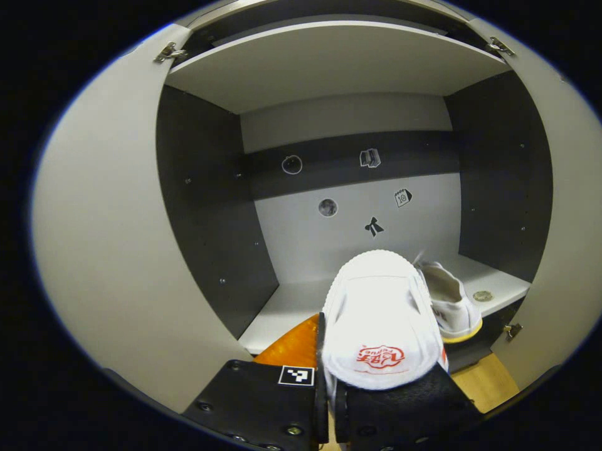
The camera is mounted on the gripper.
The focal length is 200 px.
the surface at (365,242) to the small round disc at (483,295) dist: 27.3 centimetres
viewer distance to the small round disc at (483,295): 19.1 centimetres
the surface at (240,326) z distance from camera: 26.0 centimetres
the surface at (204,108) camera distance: 23.9 centimetres
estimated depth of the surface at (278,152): 38.3 centimetres
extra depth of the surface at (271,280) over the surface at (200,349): 29.0 centimetres
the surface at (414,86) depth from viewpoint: 26.9 centimetres
